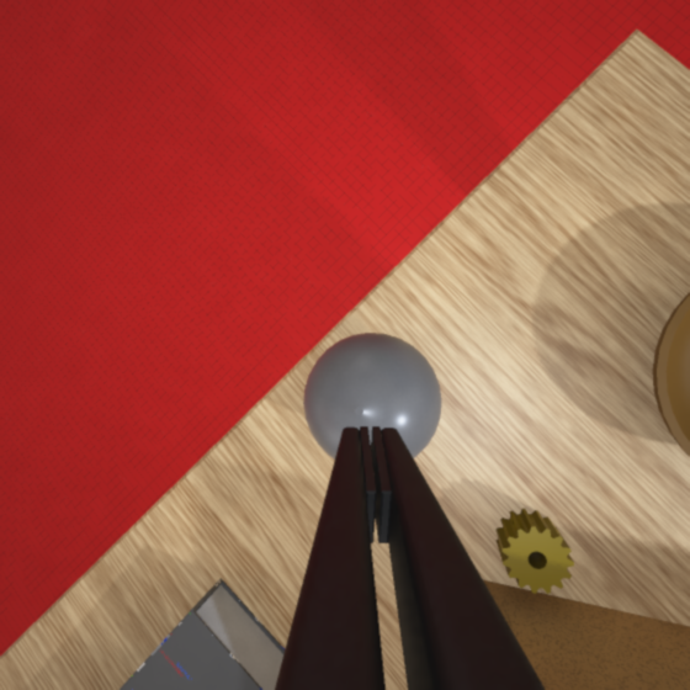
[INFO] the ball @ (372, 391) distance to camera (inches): 5.6
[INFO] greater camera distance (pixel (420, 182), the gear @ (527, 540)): pixel (420, 182)
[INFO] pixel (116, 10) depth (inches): 47.4
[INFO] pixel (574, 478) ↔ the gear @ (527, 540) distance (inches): 1.4
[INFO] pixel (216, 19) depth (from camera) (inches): 44.5
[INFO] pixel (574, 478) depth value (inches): 7.0
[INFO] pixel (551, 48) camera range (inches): 37.0
